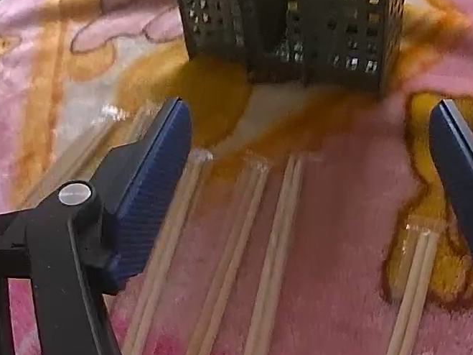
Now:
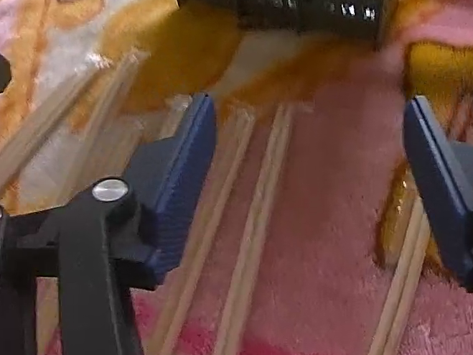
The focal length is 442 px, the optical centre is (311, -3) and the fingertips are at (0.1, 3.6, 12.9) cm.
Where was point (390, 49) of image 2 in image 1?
[392, 99]
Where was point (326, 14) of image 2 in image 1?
[330, 68]
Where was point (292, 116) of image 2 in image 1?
[302, 166]
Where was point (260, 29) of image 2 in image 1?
[268, 83]
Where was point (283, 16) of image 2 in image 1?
[290, 70]
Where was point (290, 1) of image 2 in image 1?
[296, 55]
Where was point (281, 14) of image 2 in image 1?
[287, 68]
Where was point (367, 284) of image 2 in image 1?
[375, 318]
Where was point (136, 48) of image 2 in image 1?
[150, 101]
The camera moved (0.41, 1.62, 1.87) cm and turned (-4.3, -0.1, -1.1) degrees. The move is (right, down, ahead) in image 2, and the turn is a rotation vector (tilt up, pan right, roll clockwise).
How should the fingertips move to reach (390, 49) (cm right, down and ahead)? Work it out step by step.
Match in image 1: (392, 99)
Lens distortion: too large to triangulate
Depth ≈ 29.1 cm
Right of the camera = (x − centre x) × depth / focal length = (390 − 311) × 29.1 / 442 = 5.2 cm
Down from the camera = (y − centre y) × depth / focal length = (49 − (-3)) × 29.1 / 442 = 3.4 cm
From the fingertips = (right, down, depth) − fingertips = (5.2, 3.4, 29.1) − (0.1, 3.6, 12.9) = (5.1, -0.2, 16.2) cm
Between the fingers? no
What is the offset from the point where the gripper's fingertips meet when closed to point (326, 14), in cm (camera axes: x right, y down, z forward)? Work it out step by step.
Match in image 1: (330, 68)
Lens distortion: small
Corrected for the turn = (330, 68) rotated by (4.3, 0.1, 1.1) degrees = (330, 35)
Shift in y = 35 − 14 = 21 px
Pixels from centre = 35 − (-3) = 38 px
Depth = (focal length × move down − pixels from centre × move ahead) / shift = (442 × 1.62 − 38 × 1.87) / 21 = (716.04 − 71.06) / 21 = 644.98 / 21 = 30.7 cm
Right of the camera = (x − centre x) × depth / focal length = (326 − 311) × 30.7 / 442 = 1.0 cm
Down from the camera = (y − centre y) × depth / focal length = (14 − (-3)) × 30.7 / 442 = 1.2 cm
From the fingertips = (right, down, depth) − fingertips = (1.0, 1.2, 30.7) − (0.1, 3.6, 12.9) = (0.9, -2.4, 17.8) cm
Between the fingers? no
